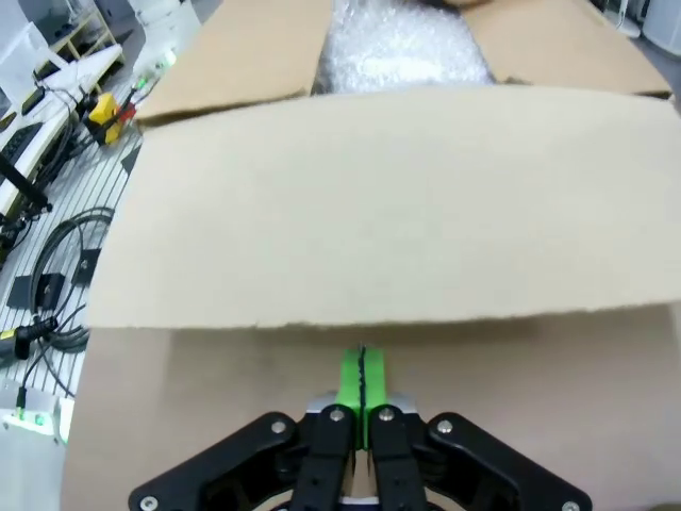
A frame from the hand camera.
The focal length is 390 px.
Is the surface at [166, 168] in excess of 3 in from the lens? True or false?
True.

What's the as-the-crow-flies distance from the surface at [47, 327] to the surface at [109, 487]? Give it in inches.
That's roughly 13.3 in.

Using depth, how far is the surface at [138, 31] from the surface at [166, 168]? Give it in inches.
Best guess: 166.2 in.

